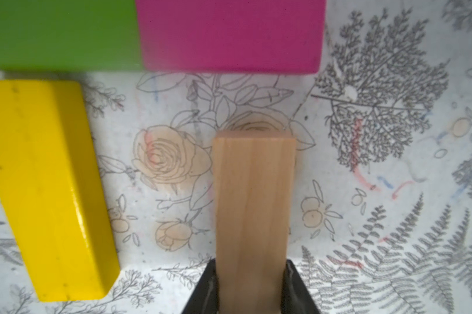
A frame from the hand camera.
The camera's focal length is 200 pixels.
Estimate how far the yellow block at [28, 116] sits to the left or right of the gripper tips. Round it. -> 3 in to the left
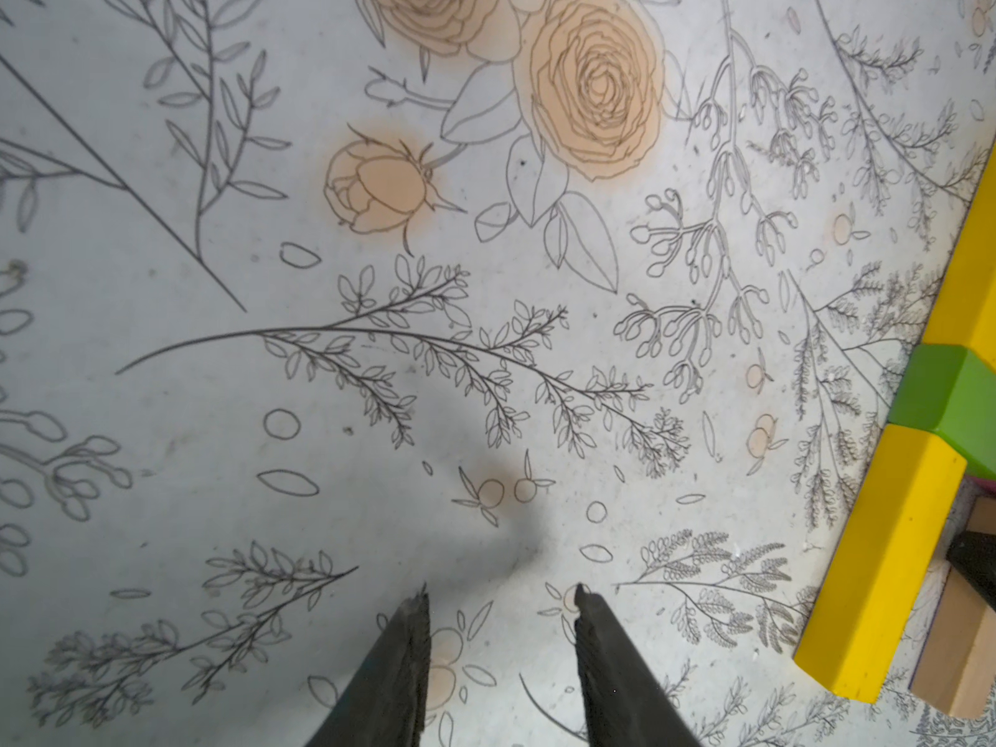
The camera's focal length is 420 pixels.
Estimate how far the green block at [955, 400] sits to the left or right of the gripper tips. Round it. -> 6 in to the right
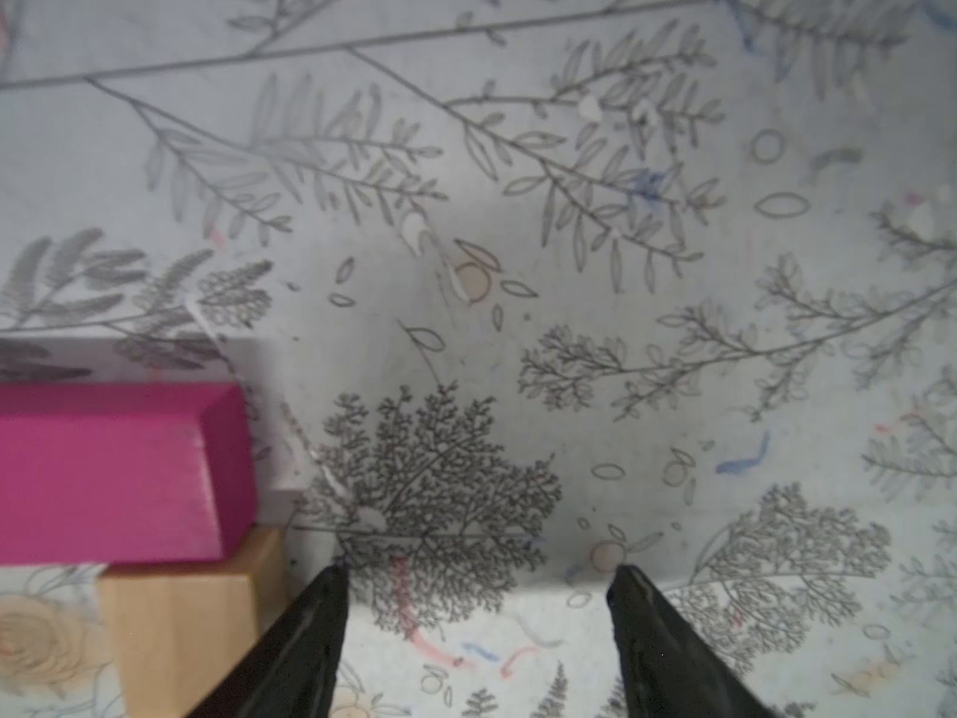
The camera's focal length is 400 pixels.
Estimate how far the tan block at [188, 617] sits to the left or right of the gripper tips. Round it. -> 2 in to the left
